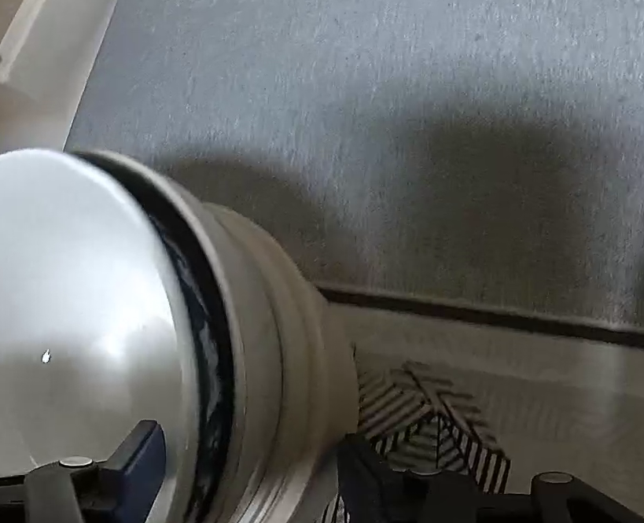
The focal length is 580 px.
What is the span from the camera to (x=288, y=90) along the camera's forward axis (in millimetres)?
227

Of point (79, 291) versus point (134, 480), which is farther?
point (79, 291)

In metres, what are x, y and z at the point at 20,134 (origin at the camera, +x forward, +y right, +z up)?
(0.310, -0.173, 0.077)

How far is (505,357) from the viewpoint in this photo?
177 mm

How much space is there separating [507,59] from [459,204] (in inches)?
2.17

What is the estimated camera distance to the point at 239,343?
117 mm

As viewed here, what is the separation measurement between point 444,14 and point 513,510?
0.18 meters

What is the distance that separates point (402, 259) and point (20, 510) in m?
0.14

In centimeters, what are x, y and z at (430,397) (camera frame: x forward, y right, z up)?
(18.5, 3.5, -4.3)

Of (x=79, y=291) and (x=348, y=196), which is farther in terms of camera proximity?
(x=348, y=196)

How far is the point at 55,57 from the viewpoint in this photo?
27.7 cm

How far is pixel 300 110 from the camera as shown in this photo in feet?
0.73

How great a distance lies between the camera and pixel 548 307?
0.17 m

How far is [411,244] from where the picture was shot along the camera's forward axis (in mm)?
193

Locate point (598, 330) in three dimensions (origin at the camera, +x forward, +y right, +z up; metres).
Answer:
(0.166, 0.085, -0.020)

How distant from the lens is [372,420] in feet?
0.63

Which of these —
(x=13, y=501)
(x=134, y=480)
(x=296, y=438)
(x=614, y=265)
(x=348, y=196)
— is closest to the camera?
(x=13, y=501)

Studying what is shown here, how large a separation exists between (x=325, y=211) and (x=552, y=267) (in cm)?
8.0

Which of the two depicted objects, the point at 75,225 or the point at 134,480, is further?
the point at 75,225

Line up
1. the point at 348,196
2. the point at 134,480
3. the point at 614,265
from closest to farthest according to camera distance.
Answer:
the point at 134,480 < the point at 614,265 < the point at 348,196

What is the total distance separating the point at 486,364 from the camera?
17.9 cm

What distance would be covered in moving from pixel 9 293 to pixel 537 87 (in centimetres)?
17.4

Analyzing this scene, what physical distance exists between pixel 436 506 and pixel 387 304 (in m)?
0.11
